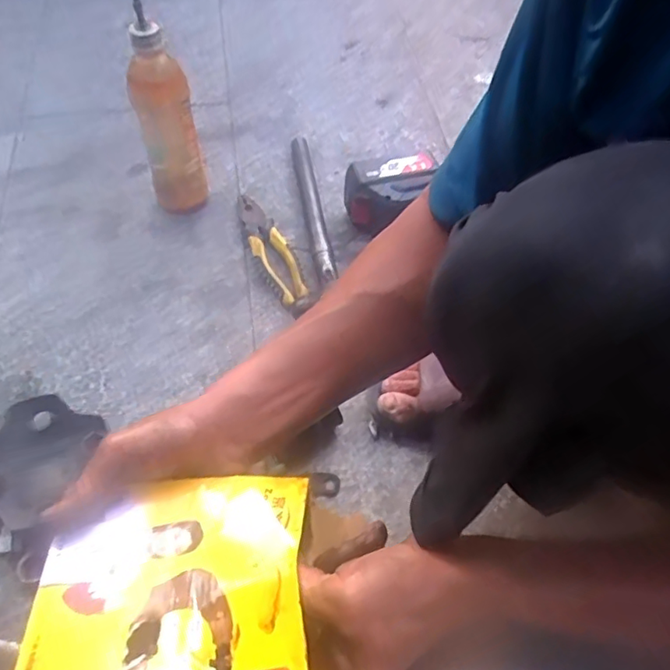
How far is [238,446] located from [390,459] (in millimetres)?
233

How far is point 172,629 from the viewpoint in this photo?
298mm

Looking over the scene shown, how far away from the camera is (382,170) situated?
0.678m

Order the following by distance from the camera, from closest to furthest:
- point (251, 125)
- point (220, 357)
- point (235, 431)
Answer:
point (235, 431), point (220, 357), point (251, 125)

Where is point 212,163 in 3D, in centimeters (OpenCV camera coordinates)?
(-16.6, -23.1, 79.0)

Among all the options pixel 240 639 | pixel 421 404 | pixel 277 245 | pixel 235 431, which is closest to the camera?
pixel 240 639

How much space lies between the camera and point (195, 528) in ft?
1.105

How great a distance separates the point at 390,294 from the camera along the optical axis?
0.372 m

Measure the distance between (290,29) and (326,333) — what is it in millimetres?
858

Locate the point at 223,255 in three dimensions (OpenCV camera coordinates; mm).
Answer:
(-136, -96, 706)

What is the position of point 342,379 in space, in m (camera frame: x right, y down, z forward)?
(0.005, 0.029, 0.378)

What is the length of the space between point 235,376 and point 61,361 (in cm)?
32.9

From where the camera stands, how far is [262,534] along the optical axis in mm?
321

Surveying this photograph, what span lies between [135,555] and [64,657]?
59mm

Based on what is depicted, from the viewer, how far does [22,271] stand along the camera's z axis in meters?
0.680

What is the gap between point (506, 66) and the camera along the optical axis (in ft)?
0.946

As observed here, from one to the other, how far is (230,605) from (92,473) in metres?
0.112

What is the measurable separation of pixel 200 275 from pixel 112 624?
1.472ft

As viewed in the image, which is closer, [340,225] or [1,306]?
[1,306]

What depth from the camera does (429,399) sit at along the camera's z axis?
0.562 metres

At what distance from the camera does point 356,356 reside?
37.7cm

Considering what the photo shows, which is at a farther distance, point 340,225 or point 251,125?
point 251,125

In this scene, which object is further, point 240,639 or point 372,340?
point 372,340
